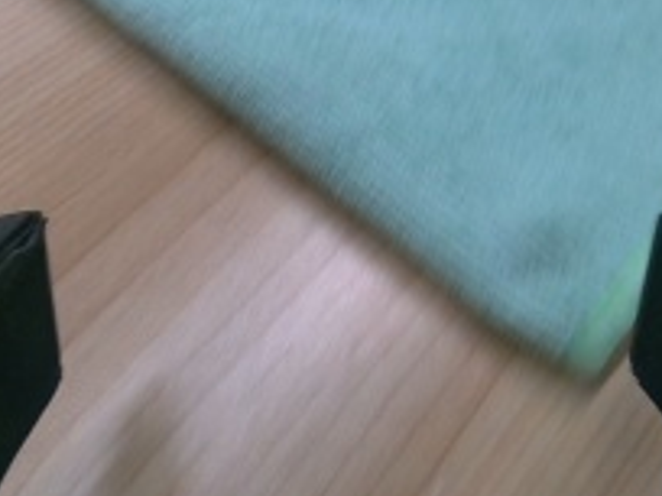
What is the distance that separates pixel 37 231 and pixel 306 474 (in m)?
0.060

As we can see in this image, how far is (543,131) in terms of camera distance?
14.6 centimetres

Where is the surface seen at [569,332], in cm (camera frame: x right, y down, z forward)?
(4.2, 1.5, 12.5)

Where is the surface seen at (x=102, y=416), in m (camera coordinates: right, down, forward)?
(-0.040, 0.030, 0.121)

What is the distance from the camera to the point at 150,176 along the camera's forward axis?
0.472ft

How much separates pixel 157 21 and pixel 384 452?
0.350 feet

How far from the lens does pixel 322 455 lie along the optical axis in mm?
120

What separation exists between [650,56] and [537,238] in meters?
0.055

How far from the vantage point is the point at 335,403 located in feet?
0.406

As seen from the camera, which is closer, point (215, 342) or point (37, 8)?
point (215, 342)

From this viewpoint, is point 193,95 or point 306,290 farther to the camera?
point 193,95

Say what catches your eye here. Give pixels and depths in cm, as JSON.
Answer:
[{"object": "cloth", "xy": [455, 50], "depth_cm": 15.4}]

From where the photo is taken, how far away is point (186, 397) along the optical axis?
0.123 m

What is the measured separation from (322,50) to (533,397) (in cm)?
8.4

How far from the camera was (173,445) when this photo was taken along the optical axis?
11.9 cm

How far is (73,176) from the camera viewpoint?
143mm

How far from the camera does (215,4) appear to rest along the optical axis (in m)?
0.159

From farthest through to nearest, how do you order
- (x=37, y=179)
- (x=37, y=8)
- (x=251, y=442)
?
1. (x=37, y=8)
2. (x=37, y=179)
3. (x=251, y=442)
